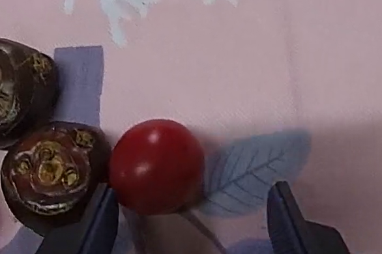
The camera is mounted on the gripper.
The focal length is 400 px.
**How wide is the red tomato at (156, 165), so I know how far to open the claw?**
~30 mm

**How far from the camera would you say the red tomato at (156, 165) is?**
~116 mm

